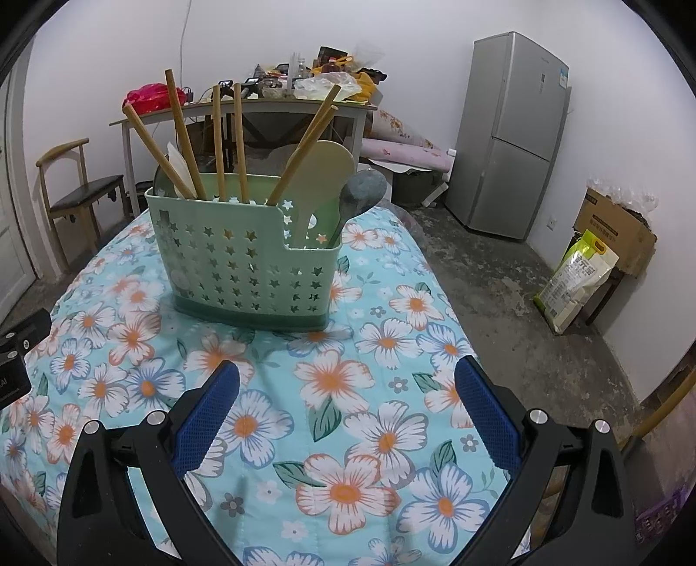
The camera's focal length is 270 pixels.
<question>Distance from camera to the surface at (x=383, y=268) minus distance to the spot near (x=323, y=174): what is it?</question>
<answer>The depth of the surface at (x=383, y=268) exceeds that of the spot near (x=323, y=174) by 14.5 centimeters.</answer>
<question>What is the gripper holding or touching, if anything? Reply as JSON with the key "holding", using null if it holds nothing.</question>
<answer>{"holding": null}</answer>
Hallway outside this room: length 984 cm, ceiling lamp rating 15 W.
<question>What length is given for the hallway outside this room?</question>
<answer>The hallway's length is given as 984 cm.</answer>
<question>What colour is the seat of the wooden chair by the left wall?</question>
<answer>Black</answer>
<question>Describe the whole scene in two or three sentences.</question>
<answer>A plastic basket with star-shaped holes stands on a flower-patterned cloth, with utensils and wooden handles sticking out of it. Behind it are a cluttered table, a wooden chair and a tall fridge against white walls. A cardboard box and a printed bag are on the right, above a worn concrete floor.</answer>
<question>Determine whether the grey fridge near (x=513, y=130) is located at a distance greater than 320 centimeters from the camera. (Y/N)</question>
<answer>N</answer>
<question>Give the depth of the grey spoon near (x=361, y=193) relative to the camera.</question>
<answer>The grey spoon near (x=361, y=193) is at a depth of 19.8 centimeters.</answer>
